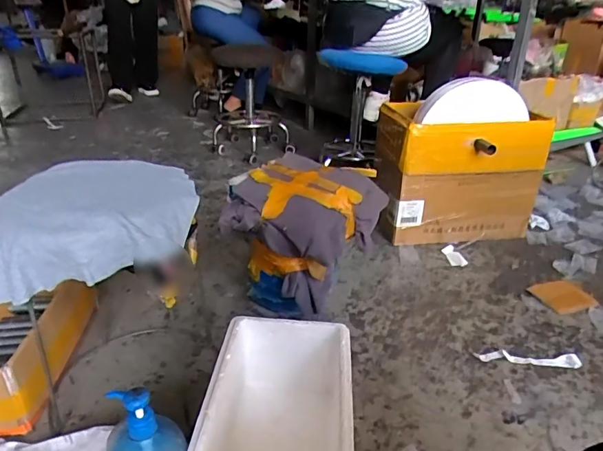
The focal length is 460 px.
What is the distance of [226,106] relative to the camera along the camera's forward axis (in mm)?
2275

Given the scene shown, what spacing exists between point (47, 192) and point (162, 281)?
8.80 inches

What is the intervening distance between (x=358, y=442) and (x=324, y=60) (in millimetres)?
1130

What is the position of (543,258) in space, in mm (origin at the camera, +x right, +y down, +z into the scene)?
(759, 103, 1445)

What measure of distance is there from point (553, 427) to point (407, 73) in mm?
1584

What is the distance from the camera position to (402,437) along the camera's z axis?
0.82m

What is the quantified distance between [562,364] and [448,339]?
24.1 centimetres

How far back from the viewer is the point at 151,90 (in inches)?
102.84

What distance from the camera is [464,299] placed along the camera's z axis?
3.975 feet

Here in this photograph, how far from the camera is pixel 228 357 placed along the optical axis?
2.452ft

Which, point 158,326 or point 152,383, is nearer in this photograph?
point 152,383

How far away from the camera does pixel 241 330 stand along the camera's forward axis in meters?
0.84

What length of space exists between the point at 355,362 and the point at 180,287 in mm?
483

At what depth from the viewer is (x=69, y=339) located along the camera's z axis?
89.6 cm

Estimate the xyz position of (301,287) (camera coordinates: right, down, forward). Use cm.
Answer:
(-0.1, 13.9, 103.7)

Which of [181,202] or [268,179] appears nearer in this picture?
[181,202]

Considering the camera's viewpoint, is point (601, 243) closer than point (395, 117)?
No

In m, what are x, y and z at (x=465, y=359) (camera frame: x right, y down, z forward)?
(0.359, 0.294, 1.006)

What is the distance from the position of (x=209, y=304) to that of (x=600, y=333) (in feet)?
3.13

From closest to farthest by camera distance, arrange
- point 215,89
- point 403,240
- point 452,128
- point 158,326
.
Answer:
1. point 158,326
2. point 452,128
3. point 403,240
4. point 215,89

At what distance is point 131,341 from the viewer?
1.02 m

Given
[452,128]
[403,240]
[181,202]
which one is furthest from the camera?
[403,240]

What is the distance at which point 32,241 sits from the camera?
600mm
